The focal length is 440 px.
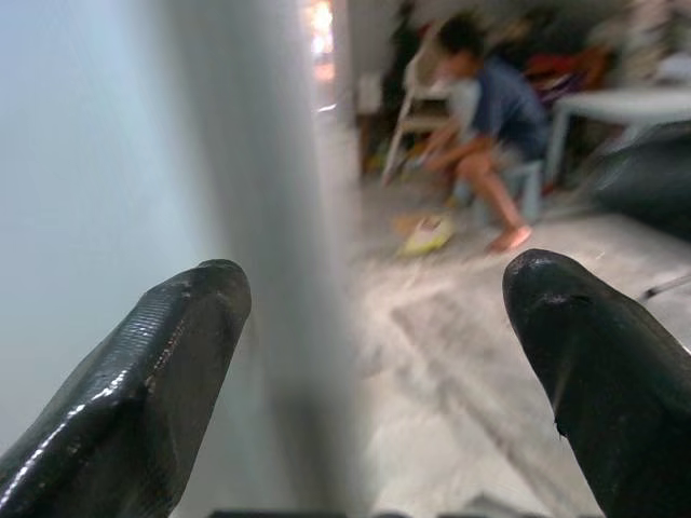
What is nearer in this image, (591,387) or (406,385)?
(591,387)

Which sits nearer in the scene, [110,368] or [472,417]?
[110,368]

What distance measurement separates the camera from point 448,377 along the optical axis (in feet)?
3.82

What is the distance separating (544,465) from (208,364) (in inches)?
41.33

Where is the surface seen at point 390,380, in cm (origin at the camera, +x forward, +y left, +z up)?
(116.8, -10.9, -32.4)

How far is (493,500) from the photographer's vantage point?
34.54 inches

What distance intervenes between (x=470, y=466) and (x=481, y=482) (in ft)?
0.13

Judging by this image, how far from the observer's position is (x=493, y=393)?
3.622ft

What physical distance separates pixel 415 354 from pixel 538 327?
3.940 feet

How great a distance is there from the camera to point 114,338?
0.07 m

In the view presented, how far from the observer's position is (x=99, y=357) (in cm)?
6.3

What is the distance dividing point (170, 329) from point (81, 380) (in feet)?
0.04

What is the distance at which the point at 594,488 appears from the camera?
0.07m

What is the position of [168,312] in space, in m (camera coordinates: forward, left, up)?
(0.070, 0.029, -0.009)

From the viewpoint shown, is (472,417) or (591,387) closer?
(591,387)

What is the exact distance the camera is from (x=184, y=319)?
70mm

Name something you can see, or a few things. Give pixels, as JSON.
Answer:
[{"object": "person", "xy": [486, 120]}]

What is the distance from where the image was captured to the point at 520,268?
0.320ft
